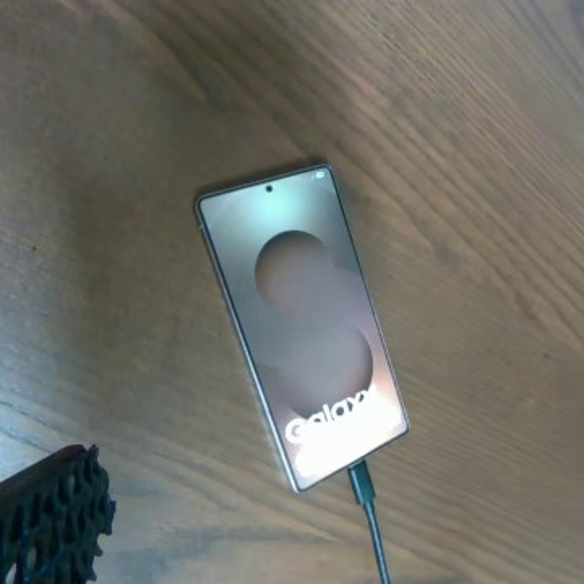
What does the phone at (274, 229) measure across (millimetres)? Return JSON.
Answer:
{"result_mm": 76}
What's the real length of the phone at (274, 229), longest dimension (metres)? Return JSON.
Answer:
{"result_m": 0.159}
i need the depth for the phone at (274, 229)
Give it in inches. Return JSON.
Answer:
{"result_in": 10.7}
